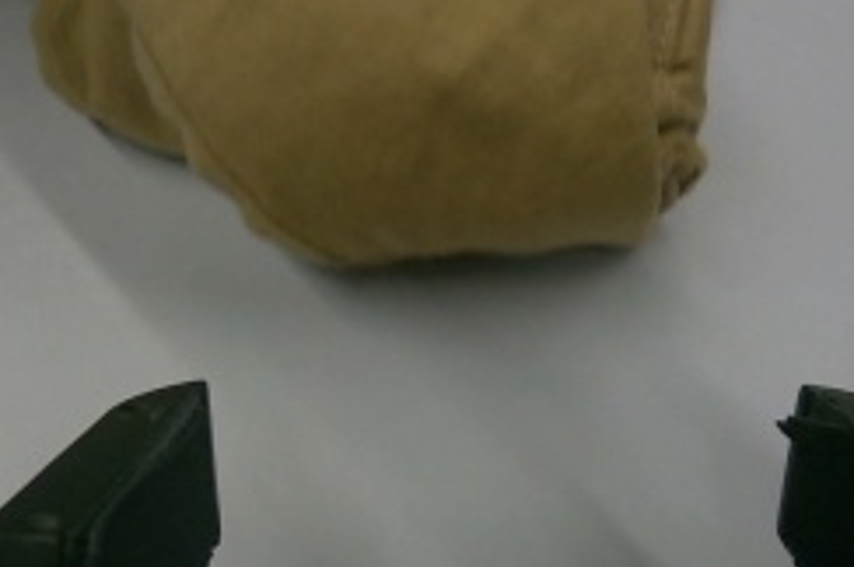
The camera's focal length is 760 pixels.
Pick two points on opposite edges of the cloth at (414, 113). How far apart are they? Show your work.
Actual size ≈ 11.7 cm
Endpoints: (89, 113), (701, 113)
Size in pixels = 701 - 89 = 612 px
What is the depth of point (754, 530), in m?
0.126
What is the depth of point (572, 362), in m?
0.140
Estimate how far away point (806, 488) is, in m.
0.087
